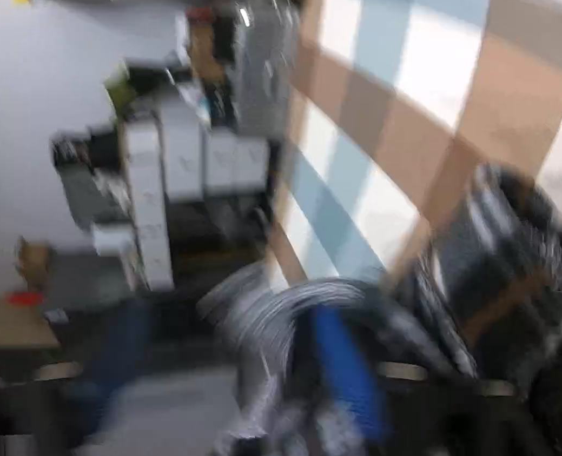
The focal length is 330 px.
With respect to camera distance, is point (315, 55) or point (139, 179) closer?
point (315, 55)

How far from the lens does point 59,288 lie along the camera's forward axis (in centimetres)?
159.8

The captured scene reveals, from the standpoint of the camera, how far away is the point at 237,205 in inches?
63.27

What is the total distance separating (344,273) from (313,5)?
265mm

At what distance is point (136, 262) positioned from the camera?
59.84 inches

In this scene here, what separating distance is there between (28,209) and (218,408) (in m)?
2.339

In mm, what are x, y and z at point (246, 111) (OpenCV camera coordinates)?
(-98, -358, 975)

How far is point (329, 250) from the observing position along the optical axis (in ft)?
1.090

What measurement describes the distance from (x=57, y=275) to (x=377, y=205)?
2001mm

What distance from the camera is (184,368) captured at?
2388 mm

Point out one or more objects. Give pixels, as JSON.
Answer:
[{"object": "plaid bulk", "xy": [514, 263]}]

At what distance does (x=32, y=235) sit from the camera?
163.5 cm

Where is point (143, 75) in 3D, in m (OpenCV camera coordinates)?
(-0.525, -0.604, 1.132)

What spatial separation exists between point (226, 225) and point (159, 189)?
42.6 cm

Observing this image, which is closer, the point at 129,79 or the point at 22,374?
the point at 129,79

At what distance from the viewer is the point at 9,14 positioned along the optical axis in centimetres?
85.7

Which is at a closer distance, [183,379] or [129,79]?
[129,79]

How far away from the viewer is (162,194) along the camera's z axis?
1.330 m
